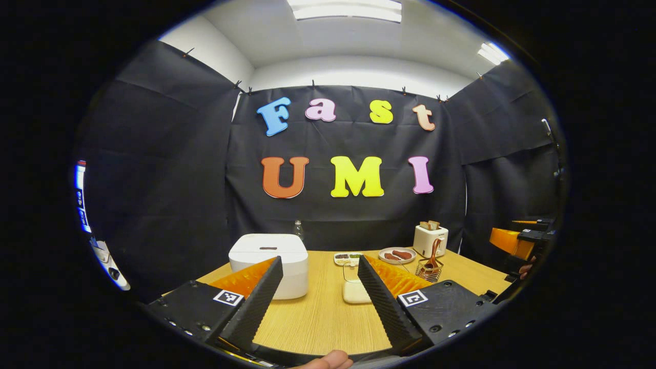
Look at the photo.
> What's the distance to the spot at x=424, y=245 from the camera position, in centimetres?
Looks like 63.4cm.
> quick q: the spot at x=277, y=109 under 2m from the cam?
yes
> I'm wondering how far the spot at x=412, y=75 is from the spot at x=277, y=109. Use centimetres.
I get 124.8cm.
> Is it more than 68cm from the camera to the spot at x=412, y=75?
yes
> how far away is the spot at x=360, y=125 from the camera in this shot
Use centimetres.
99.2cm from the camera.
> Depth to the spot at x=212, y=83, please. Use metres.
Estimated at 0.669m.
